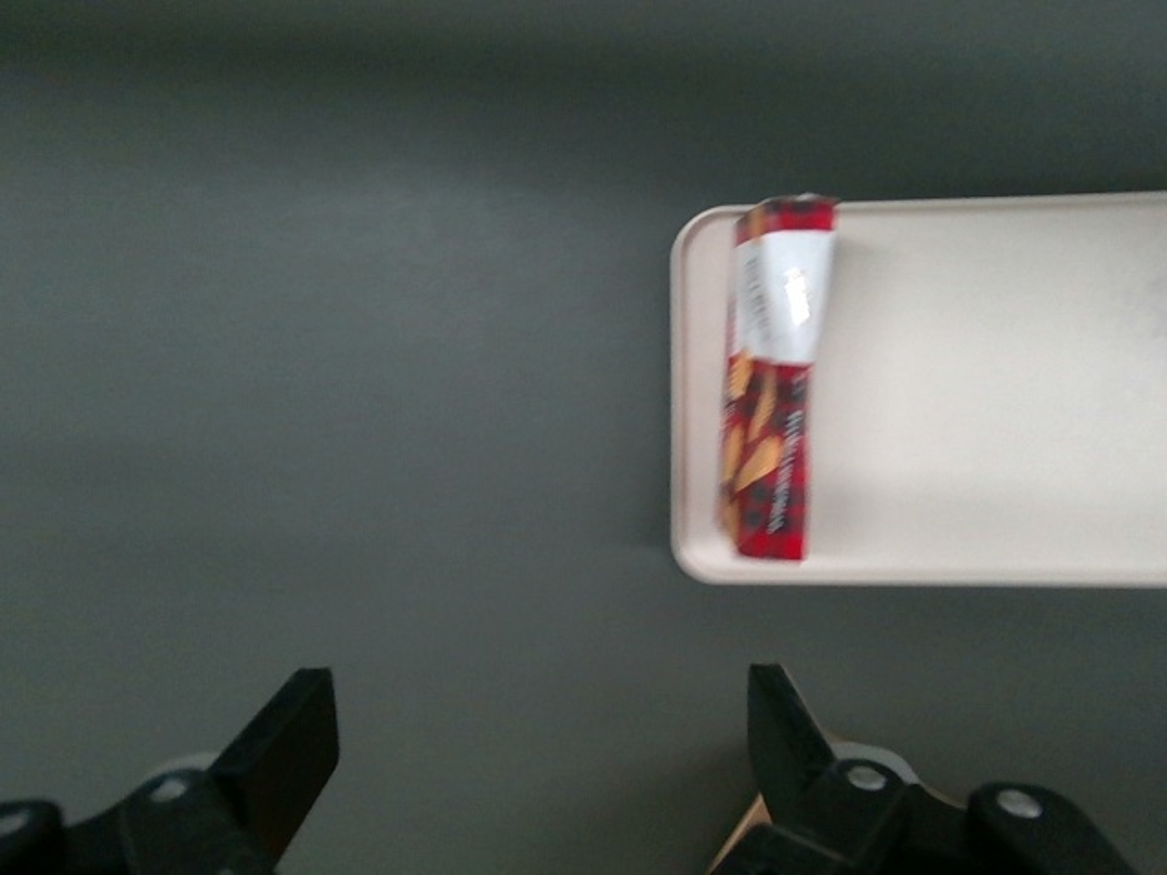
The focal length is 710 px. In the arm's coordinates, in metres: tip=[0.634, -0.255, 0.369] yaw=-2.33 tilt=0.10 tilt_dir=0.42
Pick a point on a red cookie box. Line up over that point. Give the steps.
Red cookie box: at (774, 392)
Going straight down, the gripper lands at: (612, 454)
Offset right in the picture ≈ 0.100 m
Offset up in the picture ≈ 0.049 m
Picture right, in the arm's axes = (cos(yaw), sin(yaw)) = (cos(-2.33), sin(-2.33)) = (-0.688, -0.725)
Picture up, in the arm's axes = (-sin(yaw), cos(yaw)) = (0.725, -0.688)
Move = offset right · picture right + offset up · picture up = 0.100 · (-0.688, -0.725) + 0.049 · (0.725, -0.688) = (-0.033, -0.106) m
Target = tip + move = (0.634, -0.255) + (-0.033, -0.106) = (0.601, -0.361) m
Length of the move = √((-0.033)² + (-0.106)²) = 0.111 m
Lined up already (within 0.02 m)? 0.111 ≥ 0.02, so no
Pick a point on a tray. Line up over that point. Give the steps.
Tray: at (985, 403)
Going straight down, the gripper lands at: (612, 454)
Offset right in the picture ≈ 0.259 m
Offset up in the picture ≈ 0.036 m
Picture right, in the arm's axes = (cos(yaw), sin(yaw)) = (cos(-2.33), sin(-2.33)) = (-0.688, -0.725)
Picture up, in the arm's axes = (-sin(yaw), cos(yaw)) = (0.725, -0.688)
Move = offset right · picture right + offset up · picture up = 0.259 · (-0.688, -0.725) + 0.036 · (0.725, -0.688) = (-0.152, -0.213) m
Target = tip + move = (0.634, -0.255) + (-0.152, -0.213) = (0.482, -0.468) m
Length of the move = √((-0.152)² + (-0.213)²) = 0.262 m
Lined up already (within 0.02 m)? 0.262 ≥ 0.02, so no
